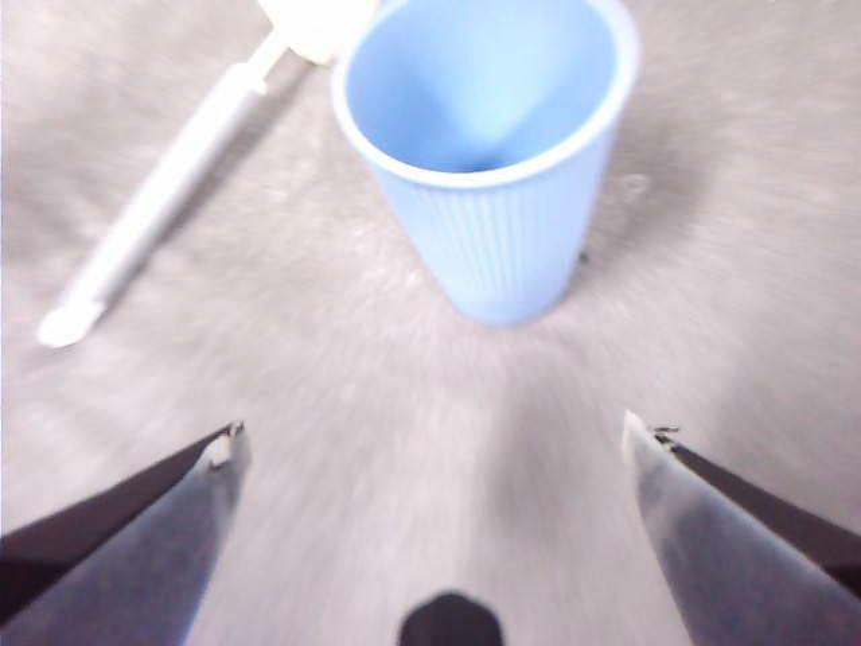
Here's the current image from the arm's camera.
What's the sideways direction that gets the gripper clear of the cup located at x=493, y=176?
left

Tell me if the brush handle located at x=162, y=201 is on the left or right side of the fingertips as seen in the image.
left

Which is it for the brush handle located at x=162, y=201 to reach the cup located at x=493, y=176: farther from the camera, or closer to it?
closer

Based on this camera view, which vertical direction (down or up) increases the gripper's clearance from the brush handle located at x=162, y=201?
down

